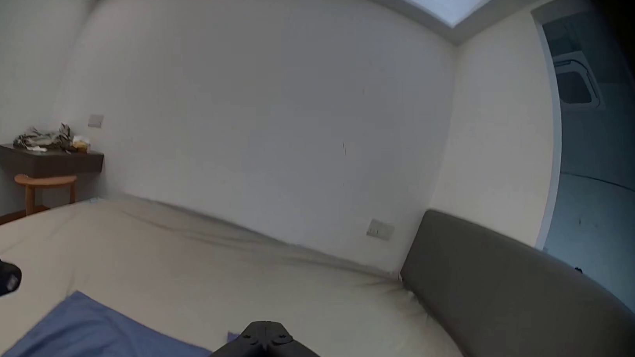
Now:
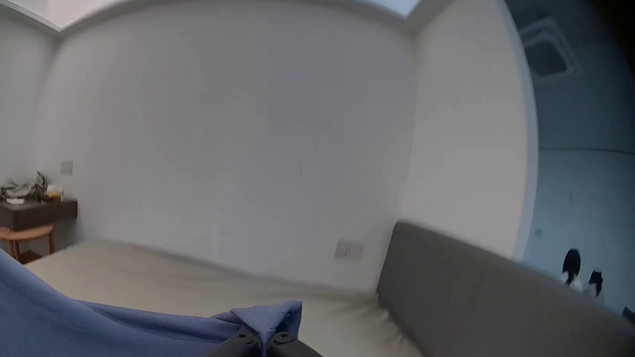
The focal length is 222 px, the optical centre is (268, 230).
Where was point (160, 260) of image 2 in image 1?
[191, 219]
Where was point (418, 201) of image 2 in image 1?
[448, 191]
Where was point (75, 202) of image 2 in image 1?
[101, 155]
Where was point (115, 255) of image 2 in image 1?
[143, 210]
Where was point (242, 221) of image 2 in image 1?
[281, 188]
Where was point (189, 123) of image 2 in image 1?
[237, 85]
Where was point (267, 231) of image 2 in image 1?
[304, 201]
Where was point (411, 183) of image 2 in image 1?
[442, 174]
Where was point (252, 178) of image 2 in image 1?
[297, 147]
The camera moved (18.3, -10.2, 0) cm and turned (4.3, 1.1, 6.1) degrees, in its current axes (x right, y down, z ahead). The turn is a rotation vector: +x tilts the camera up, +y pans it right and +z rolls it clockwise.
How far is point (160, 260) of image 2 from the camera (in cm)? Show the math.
Match in image 1: (191, 219)
Lens distortion: too large to triangulate
Depth by eye ≈ 123.9 cm
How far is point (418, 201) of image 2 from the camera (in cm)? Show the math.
Match in image 1: (448, 191)
Lens distortion: too large to triangulate
Depth by eye ≈ 106.3 cm
